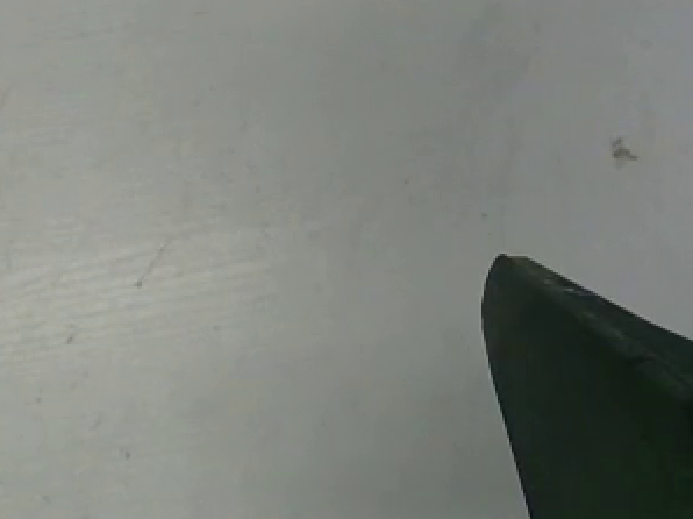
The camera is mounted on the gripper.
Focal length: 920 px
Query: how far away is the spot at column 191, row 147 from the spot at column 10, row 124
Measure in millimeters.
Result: Around 81 millimeters.
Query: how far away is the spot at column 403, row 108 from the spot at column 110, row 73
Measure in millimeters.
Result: Around 128 millimeters.
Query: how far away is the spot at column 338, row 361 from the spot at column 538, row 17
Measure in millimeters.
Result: Around 170 millimeters.
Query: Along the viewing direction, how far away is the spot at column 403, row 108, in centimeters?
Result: 39.2 centimeters or so.
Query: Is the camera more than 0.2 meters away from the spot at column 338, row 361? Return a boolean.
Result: True
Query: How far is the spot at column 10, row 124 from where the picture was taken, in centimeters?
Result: Looks like 38.3 centimeters.
